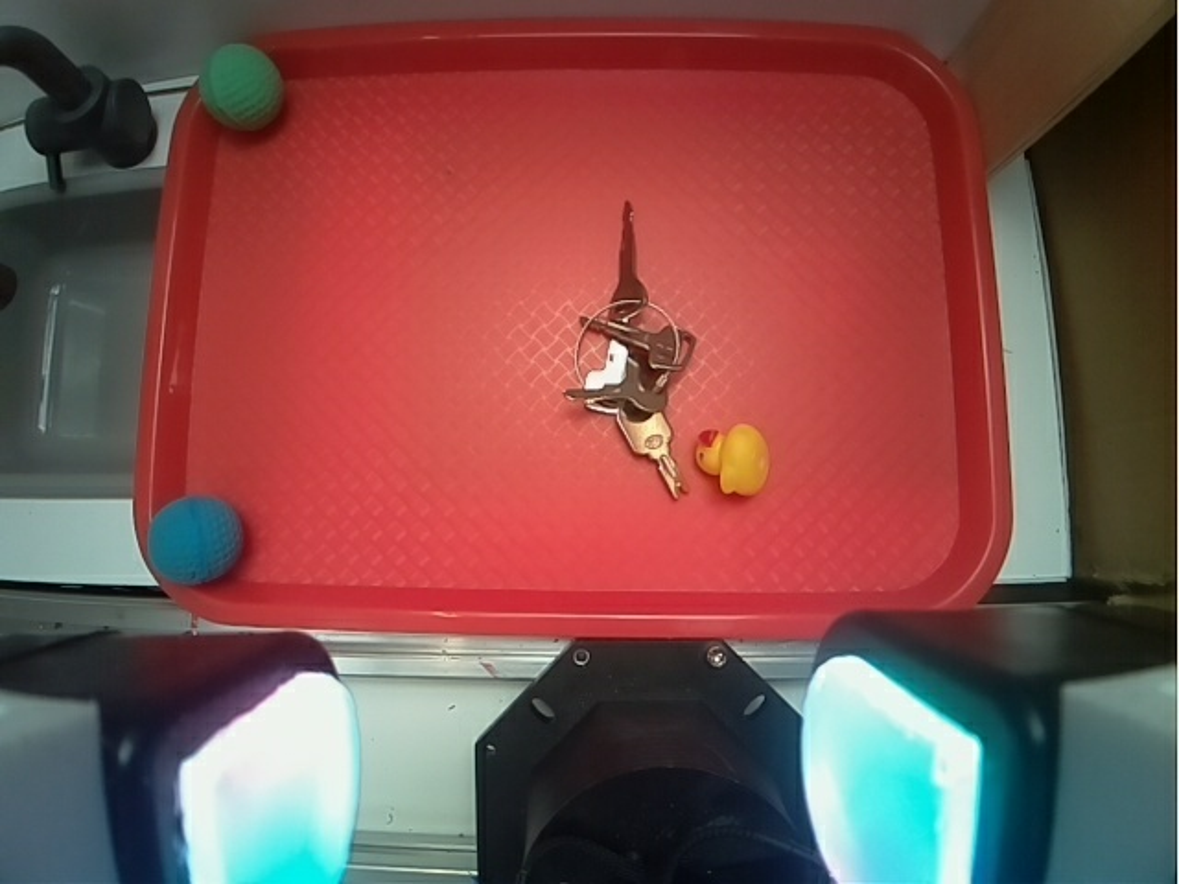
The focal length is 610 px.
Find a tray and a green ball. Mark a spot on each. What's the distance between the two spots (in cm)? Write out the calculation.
Tray: at (922, 277), depth ~ 31.5 cm
Green ball: at (242, 85), depth ~ 32.0 cm
Offset in the image plane ~ 38.6 cm
Depth offset = 32.0 - 31.5 = 0.5 cm
Total distance = sqrt(offset in the image plane**2 + depth offset**2) = sqrt(38.6**2 + 0.5**2) = 38.6 cm
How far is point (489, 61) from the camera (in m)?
0.334
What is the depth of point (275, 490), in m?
0.312
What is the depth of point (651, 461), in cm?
30.7
